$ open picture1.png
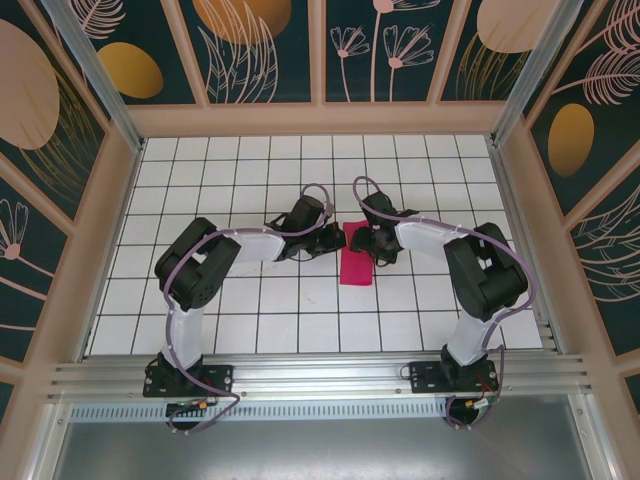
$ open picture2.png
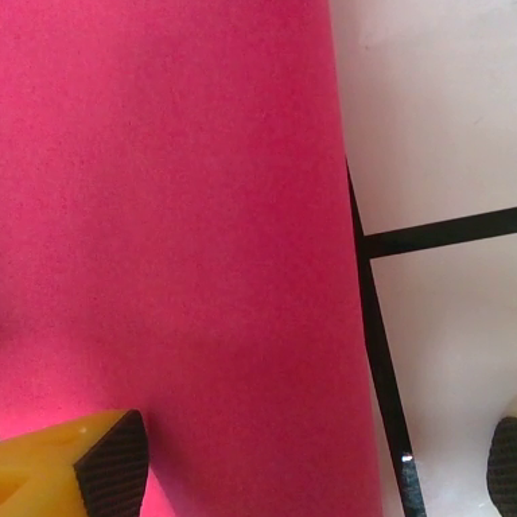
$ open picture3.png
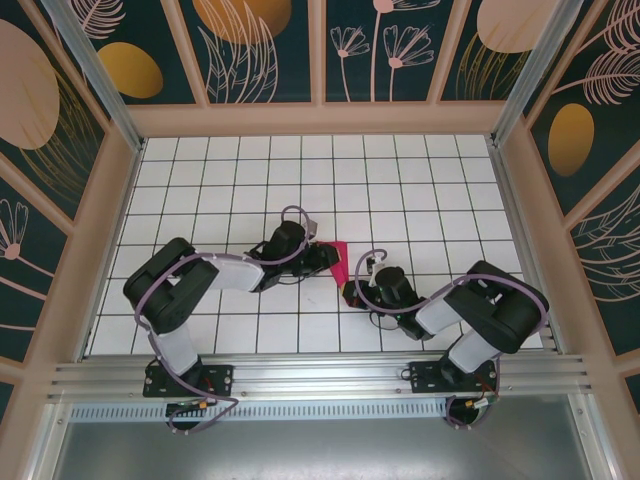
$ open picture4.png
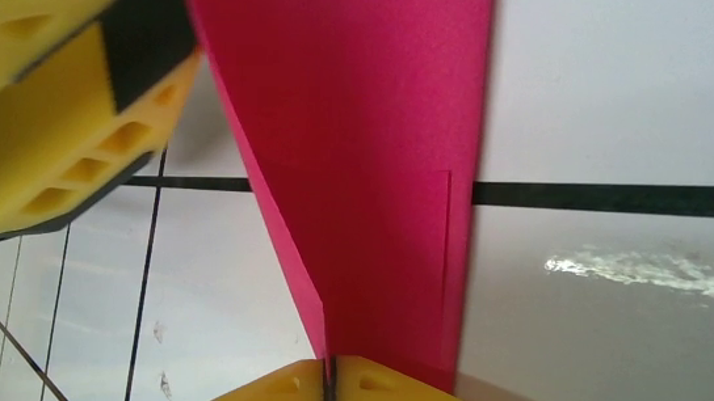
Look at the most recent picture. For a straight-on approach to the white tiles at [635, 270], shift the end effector 4.1 cm right and 3.2 cm up.
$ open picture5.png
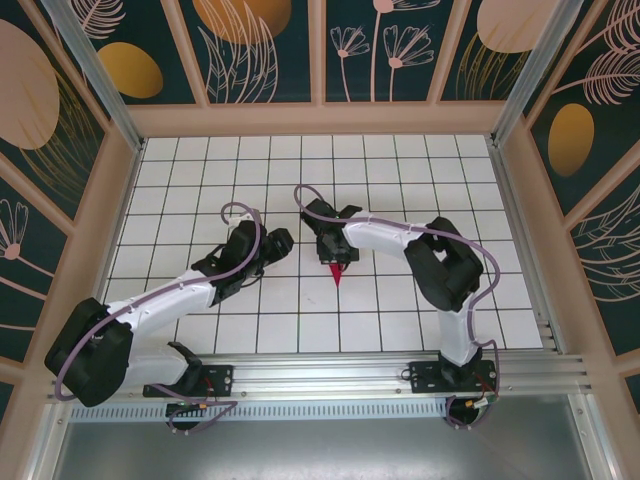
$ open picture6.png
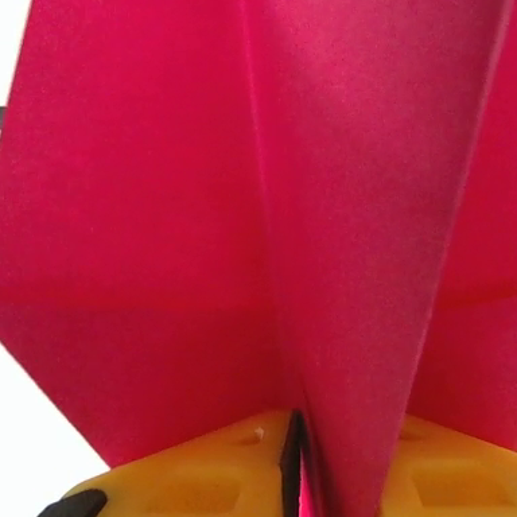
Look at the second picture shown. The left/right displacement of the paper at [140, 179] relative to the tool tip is 3.3 cm left.
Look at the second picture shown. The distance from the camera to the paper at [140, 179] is 9.3 cm.
